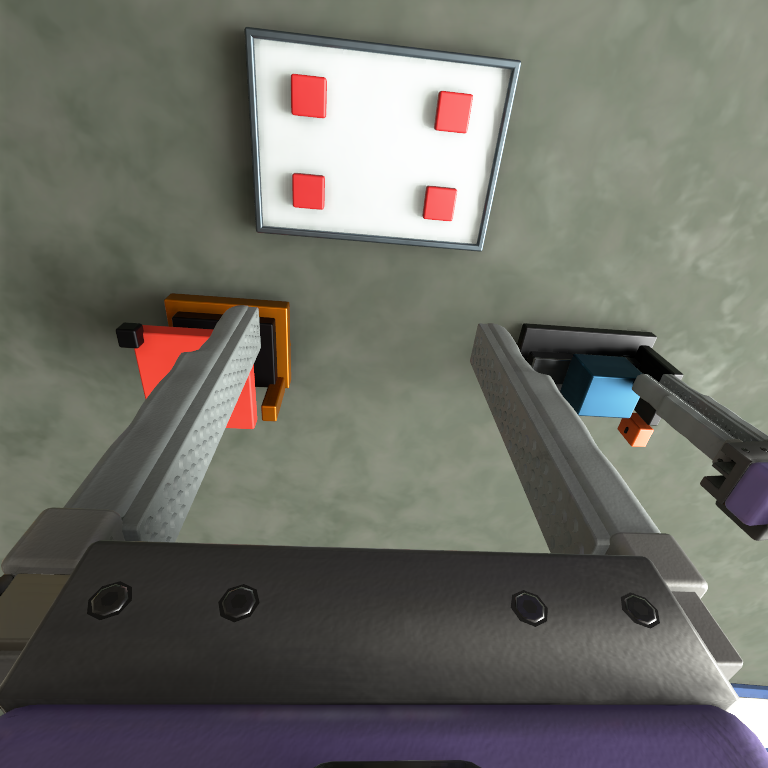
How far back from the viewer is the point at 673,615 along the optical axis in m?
0.058

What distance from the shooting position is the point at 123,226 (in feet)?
1.258

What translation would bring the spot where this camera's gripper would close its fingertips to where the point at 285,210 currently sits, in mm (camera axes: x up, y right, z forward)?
(129, -78, 207)

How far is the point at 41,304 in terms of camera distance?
1.369ft

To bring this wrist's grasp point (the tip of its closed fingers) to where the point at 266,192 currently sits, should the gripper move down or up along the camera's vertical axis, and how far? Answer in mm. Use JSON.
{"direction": "up", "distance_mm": 141}

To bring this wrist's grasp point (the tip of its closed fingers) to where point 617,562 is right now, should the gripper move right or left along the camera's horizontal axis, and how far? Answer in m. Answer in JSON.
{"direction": "right", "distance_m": 0.040}

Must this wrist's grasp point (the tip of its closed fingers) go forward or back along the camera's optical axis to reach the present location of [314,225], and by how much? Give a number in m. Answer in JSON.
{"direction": "forward", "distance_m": 0.215}

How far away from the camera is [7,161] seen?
35.4 cm

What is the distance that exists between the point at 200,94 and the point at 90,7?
8.2 cm

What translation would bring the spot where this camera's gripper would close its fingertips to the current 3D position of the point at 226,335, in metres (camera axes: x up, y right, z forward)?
(-0.003, -0.043, -0.030)

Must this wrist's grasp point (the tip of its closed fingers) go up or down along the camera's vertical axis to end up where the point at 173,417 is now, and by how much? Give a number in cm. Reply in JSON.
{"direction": "down", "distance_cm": 2.6}

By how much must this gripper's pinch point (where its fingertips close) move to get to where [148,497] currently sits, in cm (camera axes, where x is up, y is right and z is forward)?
(-3.9, -3.7, -8.7)

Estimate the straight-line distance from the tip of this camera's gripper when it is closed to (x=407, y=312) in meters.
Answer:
0.276

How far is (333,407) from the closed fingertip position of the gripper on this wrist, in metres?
0.333

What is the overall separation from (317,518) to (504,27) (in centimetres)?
54.4

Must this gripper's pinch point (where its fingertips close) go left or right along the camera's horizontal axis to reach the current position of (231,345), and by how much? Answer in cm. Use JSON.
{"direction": "left", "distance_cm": 4.0}

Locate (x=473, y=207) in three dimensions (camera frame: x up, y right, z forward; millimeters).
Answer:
(153, 77, 379)

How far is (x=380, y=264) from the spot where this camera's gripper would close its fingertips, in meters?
0.260

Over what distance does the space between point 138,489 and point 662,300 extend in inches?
19.53

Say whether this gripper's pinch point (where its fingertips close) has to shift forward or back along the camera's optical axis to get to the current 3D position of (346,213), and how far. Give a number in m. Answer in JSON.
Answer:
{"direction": "forward", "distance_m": 0.211}
